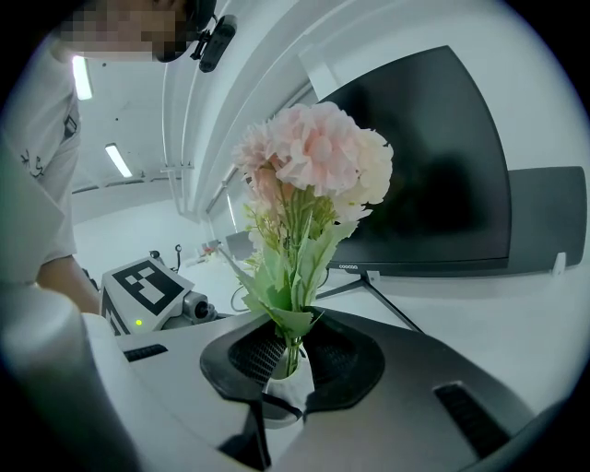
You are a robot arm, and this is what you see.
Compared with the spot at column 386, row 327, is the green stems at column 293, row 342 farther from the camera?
Yep
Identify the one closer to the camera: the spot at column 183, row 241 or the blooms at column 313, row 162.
blooms at column 313, row 162
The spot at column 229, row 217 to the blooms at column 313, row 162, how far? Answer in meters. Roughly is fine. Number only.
1.99
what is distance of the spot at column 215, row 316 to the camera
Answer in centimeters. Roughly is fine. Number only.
14
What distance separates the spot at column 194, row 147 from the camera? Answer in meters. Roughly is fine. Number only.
1.13
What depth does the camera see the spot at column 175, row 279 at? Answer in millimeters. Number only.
118
